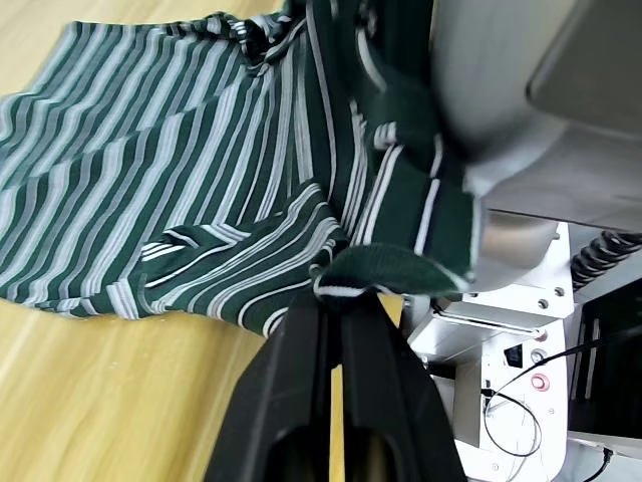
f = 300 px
Question: Estimate depth: the T-shirt at (332,280).
Answer: Roughly 76 millimeters.

Question: State how much farther from the camera the spot at (209,122) is than the spot at (105,390).
Answer: Around 73 millimeters, I think.

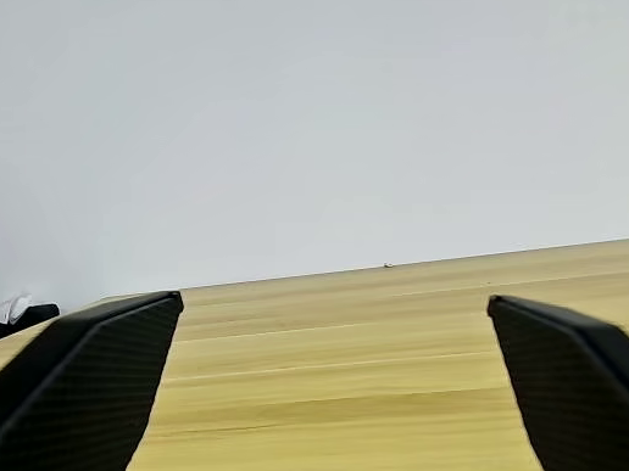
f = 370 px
Question: Estimate depth: the plain pale wall at (315,96).
Answer: Roughly 703 millimeters.

